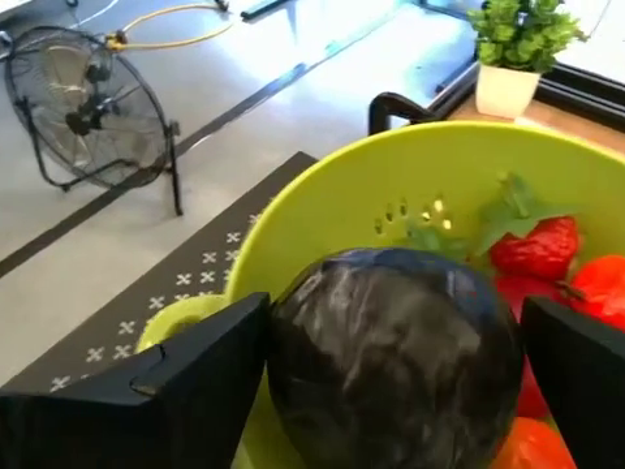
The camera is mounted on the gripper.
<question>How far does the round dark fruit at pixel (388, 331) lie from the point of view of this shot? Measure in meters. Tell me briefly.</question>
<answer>0.08 m.</answer>
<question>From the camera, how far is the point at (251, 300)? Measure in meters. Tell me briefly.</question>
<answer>Roughly 0.10 m.</answer>
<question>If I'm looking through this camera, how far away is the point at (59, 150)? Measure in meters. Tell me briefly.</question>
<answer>Somewhere near 1.62 m.</answer>
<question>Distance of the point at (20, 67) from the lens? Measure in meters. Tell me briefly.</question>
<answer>1.46 m.</answer>
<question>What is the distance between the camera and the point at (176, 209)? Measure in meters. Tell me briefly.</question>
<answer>The camera is 1.60 m from the point at (176, 209).</answer>
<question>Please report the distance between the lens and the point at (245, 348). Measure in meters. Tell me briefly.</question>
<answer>The point at (245, 348) sits about 0.09 m away.</answer>
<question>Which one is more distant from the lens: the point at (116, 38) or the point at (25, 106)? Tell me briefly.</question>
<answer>Farther: the point at (116, 38)</answer>
